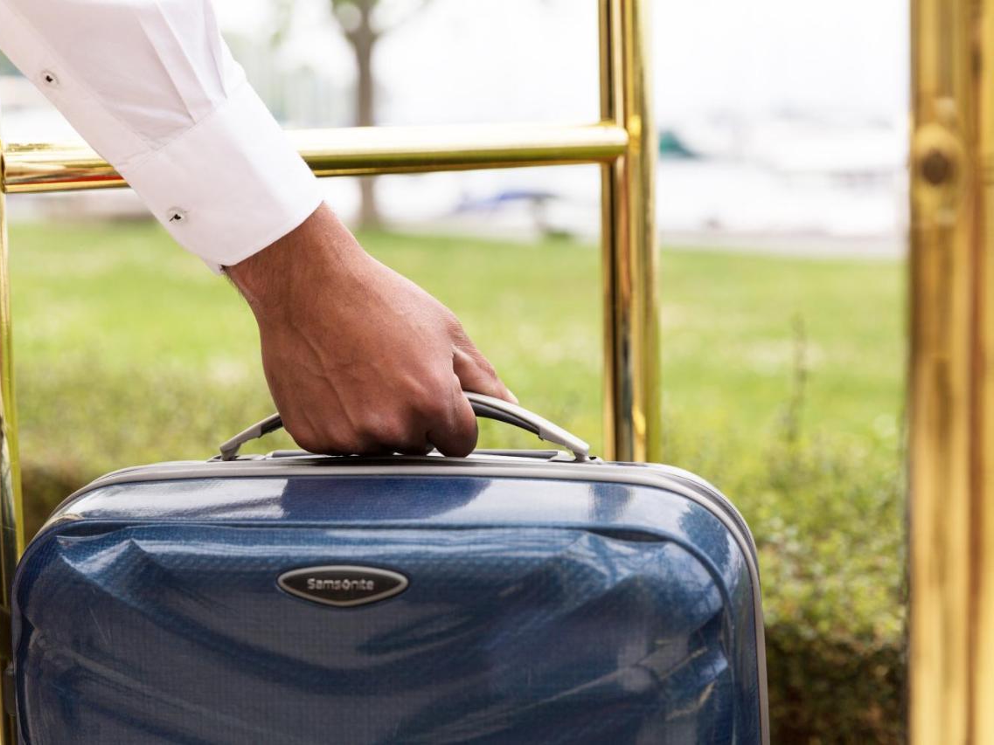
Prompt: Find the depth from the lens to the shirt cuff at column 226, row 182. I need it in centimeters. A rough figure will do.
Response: 97 centimeters

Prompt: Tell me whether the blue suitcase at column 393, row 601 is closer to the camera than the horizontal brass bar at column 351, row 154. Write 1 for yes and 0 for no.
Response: 1

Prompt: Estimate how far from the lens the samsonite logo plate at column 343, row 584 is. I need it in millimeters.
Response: 948 millimeters

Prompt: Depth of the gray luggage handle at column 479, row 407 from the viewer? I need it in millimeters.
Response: 1026 millimeters

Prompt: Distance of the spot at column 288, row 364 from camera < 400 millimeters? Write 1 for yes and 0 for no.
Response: 0

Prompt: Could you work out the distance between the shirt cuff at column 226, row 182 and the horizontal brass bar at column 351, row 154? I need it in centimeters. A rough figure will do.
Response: 16 centimeters

